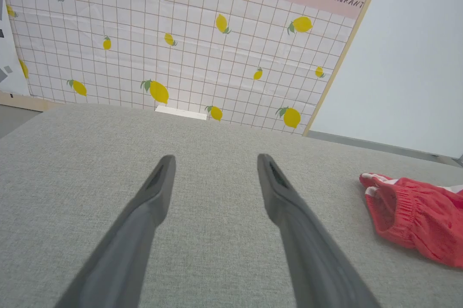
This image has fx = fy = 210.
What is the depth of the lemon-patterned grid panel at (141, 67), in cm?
84.7
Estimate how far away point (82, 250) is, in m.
0.17
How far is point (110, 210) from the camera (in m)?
0.21
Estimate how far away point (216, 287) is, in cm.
16.6
